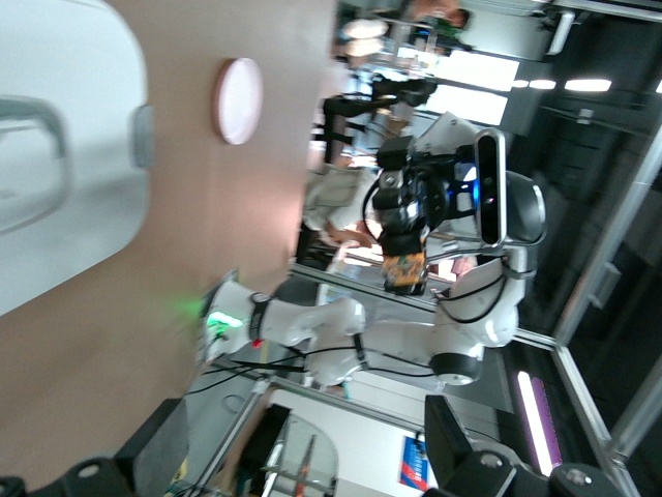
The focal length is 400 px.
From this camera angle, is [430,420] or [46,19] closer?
[430,420]

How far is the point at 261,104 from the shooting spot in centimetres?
104.9

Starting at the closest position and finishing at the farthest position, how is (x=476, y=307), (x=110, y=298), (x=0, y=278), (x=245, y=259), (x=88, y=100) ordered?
(x=0, y=278) → (x=88, y=100) → (x=110, y=298) → (x=476, y=307) → (x=245, y=259)

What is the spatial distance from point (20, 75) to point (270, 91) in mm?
868

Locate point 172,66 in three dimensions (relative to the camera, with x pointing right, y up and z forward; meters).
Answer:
(-0.272, 0.313, 0.668)

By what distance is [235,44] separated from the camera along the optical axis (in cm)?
84.5

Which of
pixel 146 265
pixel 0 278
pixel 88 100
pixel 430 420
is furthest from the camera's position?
pixel 146 265

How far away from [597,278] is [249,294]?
1239 mm

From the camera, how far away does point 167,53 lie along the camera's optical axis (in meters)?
0.645

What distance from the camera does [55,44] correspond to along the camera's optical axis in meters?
0.293

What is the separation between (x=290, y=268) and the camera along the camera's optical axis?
1816 millimetres

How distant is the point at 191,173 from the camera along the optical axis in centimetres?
81.4

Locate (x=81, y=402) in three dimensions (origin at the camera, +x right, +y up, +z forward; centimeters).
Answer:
(-42.1, -24.8, 66.2)

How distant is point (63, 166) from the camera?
32.7 cm

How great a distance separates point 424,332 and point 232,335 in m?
0.497

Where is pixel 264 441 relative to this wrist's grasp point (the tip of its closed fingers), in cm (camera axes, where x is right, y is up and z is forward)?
(-28.7, -73.9, 153.3)

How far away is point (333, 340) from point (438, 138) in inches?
25.10

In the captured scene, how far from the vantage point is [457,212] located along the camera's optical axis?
0.481m

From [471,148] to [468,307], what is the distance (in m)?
0.483

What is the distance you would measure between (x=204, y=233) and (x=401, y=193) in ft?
1.995

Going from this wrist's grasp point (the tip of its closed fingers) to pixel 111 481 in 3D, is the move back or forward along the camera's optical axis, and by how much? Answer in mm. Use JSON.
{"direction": "back", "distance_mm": 66}

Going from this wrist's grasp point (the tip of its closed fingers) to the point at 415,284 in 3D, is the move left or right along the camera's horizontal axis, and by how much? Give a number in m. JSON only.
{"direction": "right", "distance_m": 0.108}

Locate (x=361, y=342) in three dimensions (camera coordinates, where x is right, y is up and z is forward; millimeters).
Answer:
(68, -221, 994)

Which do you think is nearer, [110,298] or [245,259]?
[110,298]

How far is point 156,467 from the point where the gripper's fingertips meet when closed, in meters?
0.061

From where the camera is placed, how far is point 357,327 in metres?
1.029

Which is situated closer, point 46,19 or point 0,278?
point 46,19
